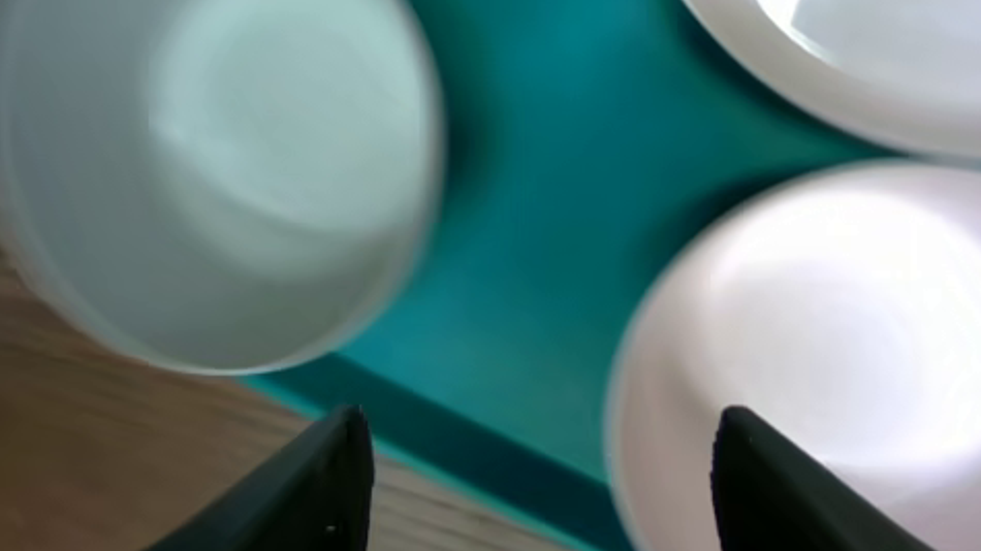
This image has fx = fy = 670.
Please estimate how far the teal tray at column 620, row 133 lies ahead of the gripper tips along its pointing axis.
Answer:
Only counting the approach direction, the teal tray at column 620, row 133 is forward of the fingertip plane by 0.106 meters.
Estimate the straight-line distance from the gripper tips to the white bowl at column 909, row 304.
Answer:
The white bowl at column 909, row 304 sits 0.118 meters from the gripper's fingertips.
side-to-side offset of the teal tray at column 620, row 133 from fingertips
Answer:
To line the gripper up with the teal tray at column 620, row 133, it needs to move 0.022 meters to the right.
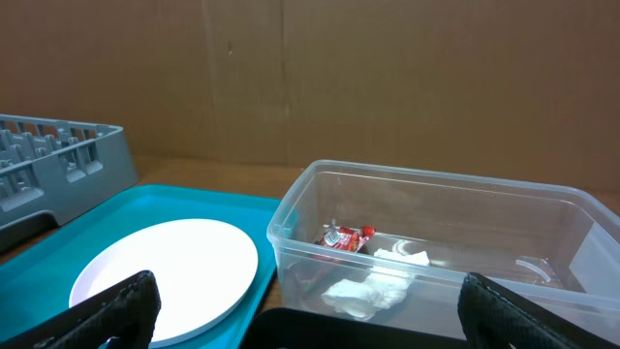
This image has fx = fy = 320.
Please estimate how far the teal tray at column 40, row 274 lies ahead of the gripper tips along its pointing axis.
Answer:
Only counting the approach direction, the teal tray at column 40, row 274 is forward of the fingertip plane by 0.203 meters.
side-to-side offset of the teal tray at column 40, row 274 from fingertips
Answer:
To line the gripper up with the teal tray at column 40, row 274, it needs to move 0.308 meters to the left.
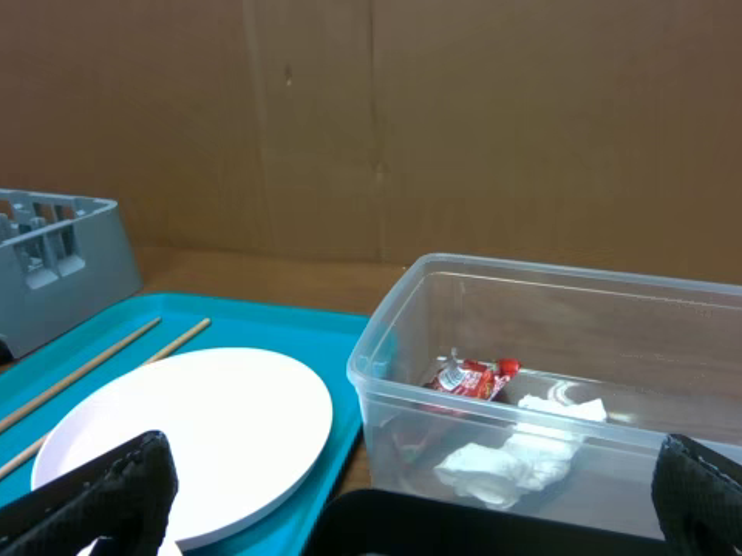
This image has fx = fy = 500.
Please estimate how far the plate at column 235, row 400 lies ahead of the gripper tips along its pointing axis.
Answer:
Only counting the approach direction, the plate at column 235, row 400 is forward of the fingertip plane by 0.236 meters.
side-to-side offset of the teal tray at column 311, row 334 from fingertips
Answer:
To line the gripper up with the teal tray at column 311, row 334, it needs to move 0.099 meters to the left.
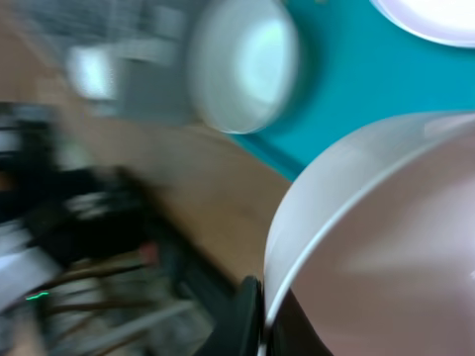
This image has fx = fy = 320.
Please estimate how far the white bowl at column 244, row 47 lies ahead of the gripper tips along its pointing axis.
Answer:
Only counting the approach direction, the white bowl at column 244, row 47 is forward of the fingertip plane by 0.274 meters.
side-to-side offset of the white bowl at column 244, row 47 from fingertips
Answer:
To line the gripper up with the white bowl at column 244, row 47, it needs to move 0.020 meters to the left.
